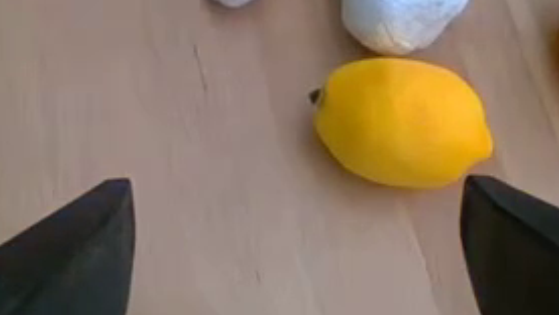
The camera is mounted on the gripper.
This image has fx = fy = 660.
Point (x=358, y=37) — depth?
27.5 centimetres
Length of the straight line joining point (x=358, y=37) and point (x=360, y=305)?
10.8 centimetres
Please tell me the depth of point (x=283, y=146) as seen from the camera.
27.5 centimetres
Depth to point (x=152, y=47), please.
27.5 centimetres
Is point (x=360, y=305) nearer the camera than point (x=465, y=15) is?
yes
